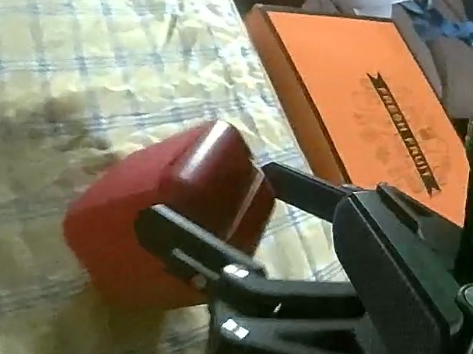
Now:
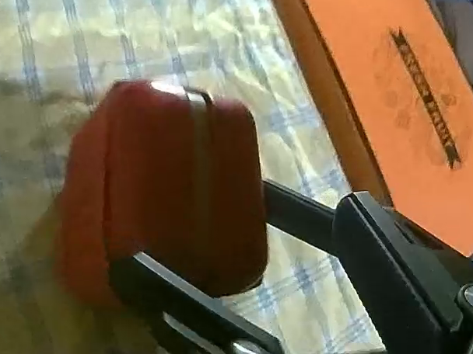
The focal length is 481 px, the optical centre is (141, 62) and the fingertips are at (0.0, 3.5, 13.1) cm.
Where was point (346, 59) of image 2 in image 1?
[326, 103]
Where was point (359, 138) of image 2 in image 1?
[340, 173]
